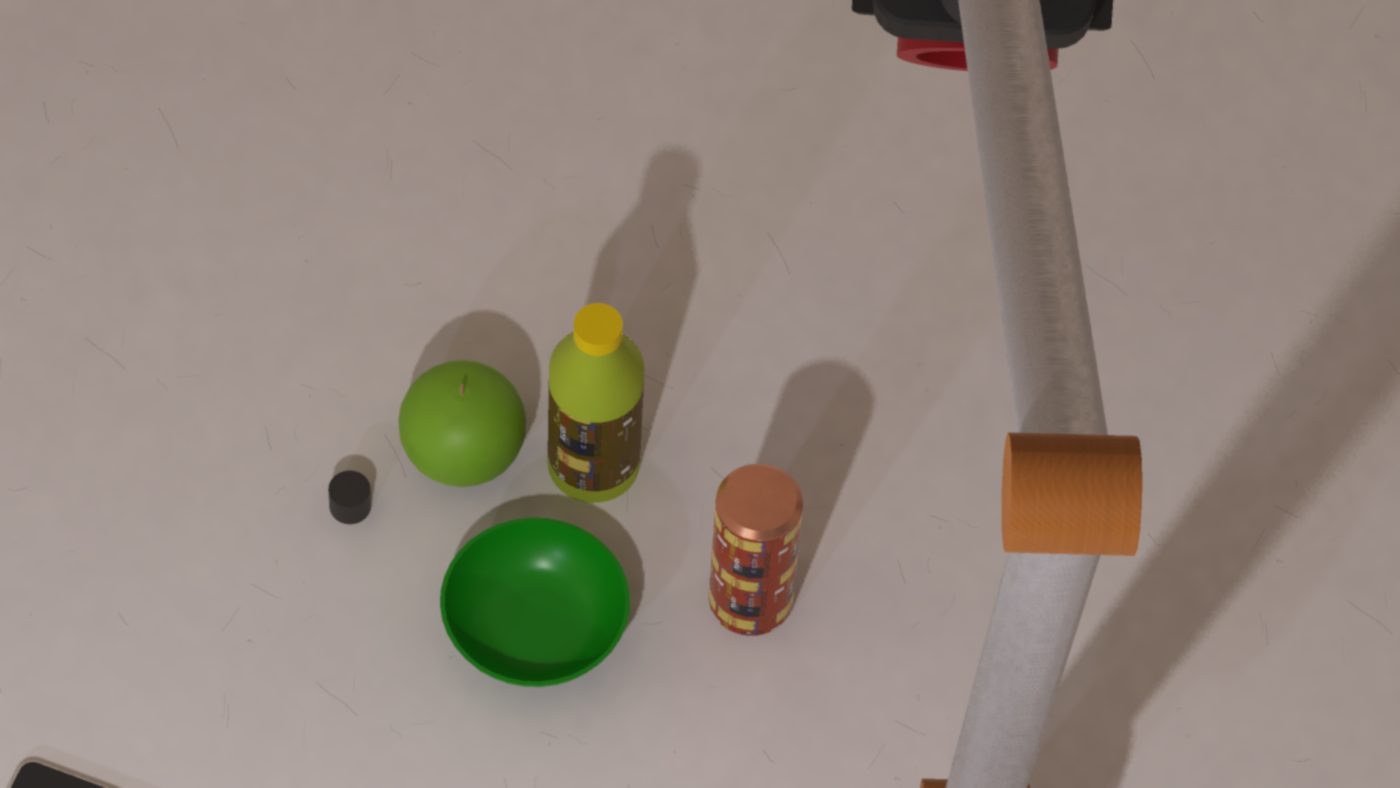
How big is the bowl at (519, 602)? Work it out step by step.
Physical span: about 11.7 cm
Edges: (440, 602), (629, 602)
Span in the image = 629 - 440 = 189 px
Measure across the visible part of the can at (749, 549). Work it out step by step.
Physical span: about 5.3 cm
Edges: (712, 546), (797, 553)
Span in the image = sqrt((797 - 712)^2 + (553 - 546)^2) = 85 px
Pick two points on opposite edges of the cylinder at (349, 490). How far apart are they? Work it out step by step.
Physical span: about 3.3 cm
Edges: (349, 470), (349, 523)
Span in the image = 523 - 470 = 53 px
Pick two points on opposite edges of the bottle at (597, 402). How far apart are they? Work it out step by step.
Physical span: about 5.8 cm
Edges: (548, 401), (642, 404)
Span in the image = sqrt((642 - 548)^2 + (404 - 401)^2) = 94 px
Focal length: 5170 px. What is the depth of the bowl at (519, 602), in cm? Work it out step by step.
Depth = focal length * physical span / span in the image = 5170 * 11.7 / 189 = 320.0 cm
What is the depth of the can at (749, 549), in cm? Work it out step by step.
Depth = focal length * physical span / span in the image = 5170 * 5.3 / 85 = 322.4 cm
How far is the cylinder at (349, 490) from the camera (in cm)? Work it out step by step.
Depth = focal length * physical span / span in the image = 5170 * 3.3 / 53 = 321.9 cm
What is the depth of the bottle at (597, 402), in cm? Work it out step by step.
Depth = focal length * physical span / span in the image = 5170 * 5.8 / 94 = 319.0 cm
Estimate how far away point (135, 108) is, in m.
3.42
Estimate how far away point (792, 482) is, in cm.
314.0
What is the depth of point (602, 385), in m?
3.17
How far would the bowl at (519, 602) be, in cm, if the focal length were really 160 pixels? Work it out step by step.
Depth = focal length * physical span / span in the image = 160 * 11.7 / 189 = 9.9 cm
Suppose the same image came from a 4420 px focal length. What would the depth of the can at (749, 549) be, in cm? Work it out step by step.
Depth = focal length * physical span / span in the image = 4420 * 5.3 / 85 = 275.6 cm
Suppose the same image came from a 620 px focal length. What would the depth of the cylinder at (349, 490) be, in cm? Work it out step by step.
Depth = focal length * physical span / span in the image = 620 * 3.3 / 53 = 38.6 cm
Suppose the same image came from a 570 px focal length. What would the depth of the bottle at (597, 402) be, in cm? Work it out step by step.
Depth = focal length * physical span / span in the image = 570 * 5.8 / 94 = 35.2 cm
